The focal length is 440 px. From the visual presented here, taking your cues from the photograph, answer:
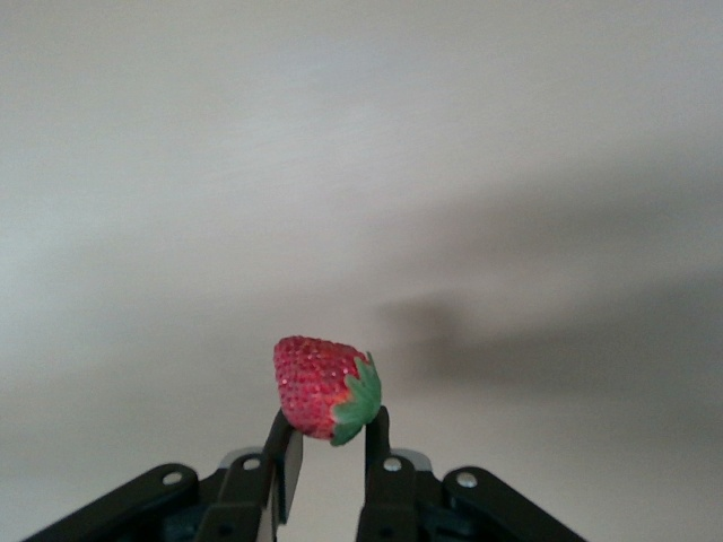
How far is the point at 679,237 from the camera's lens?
0.630 feet

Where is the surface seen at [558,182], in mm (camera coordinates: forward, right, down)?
(198, 88, -41)

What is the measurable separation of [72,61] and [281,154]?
0.130 meters

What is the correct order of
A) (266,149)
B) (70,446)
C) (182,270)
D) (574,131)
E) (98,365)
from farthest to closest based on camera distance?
(70,446) → (98,365) → (182,270) → (266,149) → (574,131)

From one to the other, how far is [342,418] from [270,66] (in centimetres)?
17.0

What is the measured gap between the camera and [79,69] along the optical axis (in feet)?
0.776

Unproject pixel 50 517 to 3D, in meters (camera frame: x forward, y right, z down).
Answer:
(0.323, -0.234, 0.182)

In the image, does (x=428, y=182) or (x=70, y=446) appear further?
(x=70, y=446)

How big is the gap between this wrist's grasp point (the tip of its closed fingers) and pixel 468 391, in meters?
0.093

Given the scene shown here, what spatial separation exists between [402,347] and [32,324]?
245 mm

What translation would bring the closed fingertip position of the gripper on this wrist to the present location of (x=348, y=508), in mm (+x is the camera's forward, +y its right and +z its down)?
(98, 1, 83)

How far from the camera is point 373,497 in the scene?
4.14 inches

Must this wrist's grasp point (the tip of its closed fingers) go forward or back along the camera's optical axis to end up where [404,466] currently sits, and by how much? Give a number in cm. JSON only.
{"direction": "back", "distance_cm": 4.7}

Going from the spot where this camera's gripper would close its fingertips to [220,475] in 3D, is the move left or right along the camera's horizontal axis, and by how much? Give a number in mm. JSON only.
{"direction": "left", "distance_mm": 29}

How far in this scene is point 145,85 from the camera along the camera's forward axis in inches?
9.06

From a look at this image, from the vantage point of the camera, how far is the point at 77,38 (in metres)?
0.233

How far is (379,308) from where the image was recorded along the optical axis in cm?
23.0

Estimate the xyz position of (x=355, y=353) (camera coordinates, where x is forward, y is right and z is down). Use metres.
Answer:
(0.154, -0.003, 0.028)

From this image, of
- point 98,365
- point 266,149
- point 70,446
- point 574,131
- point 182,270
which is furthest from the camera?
point 70,446

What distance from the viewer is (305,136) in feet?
0.714

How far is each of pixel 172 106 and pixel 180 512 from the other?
200 millimetres

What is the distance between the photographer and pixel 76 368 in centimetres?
28.5

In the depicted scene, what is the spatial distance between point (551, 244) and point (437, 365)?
83mm

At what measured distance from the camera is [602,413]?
0.217 metres

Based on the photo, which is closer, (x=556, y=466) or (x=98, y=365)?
(x=556, y=466)
